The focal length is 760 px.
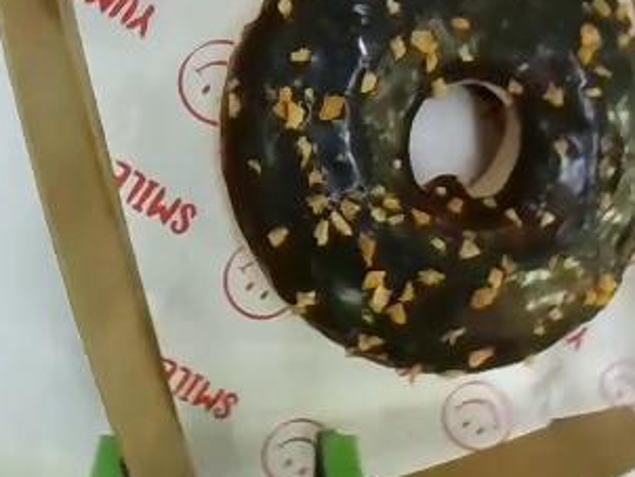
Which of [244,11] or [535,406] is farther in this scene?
[535,406]

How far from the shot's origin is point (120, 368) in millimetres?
139

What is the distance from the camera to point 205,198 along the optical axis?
0.519 ft

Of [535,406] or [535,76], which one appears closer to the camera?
[535,76]

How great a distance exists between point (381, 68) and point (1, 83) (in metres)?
0.078

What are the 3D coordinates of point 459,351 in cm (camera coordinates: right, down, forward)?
(2.8, 2.2, 14.7)

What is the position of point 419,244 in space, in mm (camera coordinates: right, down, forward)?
(19, 1, 138)

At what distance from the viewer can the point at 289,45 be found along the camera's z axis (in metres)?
0.131

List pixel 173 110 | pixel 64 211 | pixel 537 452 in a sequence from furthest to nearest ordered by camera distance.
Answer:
pixel 537 452, pixel 173 110, pixel 64 211

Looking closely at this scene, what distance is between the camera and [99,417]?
0.537 feet

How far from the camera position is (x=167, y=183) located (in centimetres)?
15.6

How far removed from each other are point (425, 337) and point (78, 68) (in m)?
0.087

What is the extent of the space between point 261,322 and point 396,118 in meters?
0.057

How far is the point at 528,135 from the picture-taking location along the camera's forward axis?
5.76 inches

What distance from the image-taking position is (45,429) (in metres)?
0.160

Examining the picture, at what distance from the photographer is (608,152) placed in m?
0.144

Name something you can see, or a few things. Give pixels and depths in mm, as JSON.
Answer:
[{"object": "nut-topped chocolate donut", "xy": [446, 129], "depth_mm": 163}]

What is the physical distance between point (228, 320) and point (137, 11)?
69mm
